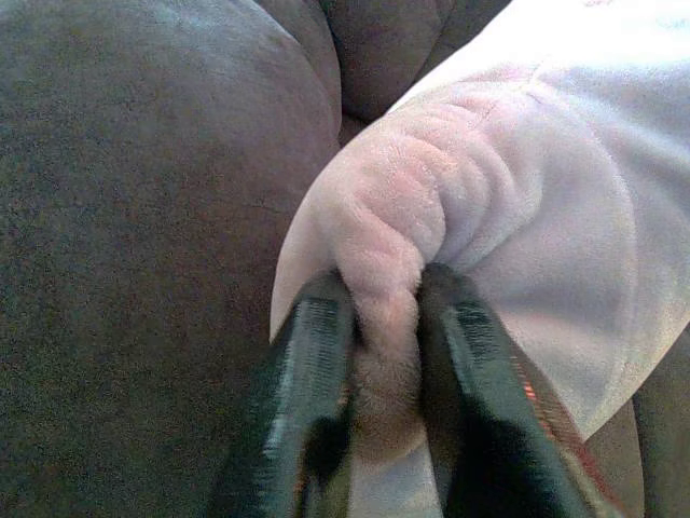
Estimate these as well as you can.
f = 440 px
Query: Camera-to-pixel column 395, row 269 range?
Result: Somewhere near 8.3cm.
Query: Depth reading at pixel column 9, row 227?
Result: Somewhere near 16.4cm.
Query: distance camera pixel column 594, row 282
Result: It's about 11.2cm away.
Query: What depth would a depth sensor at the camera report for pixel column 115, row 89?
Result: It's roughly 21.7cm from the lens.
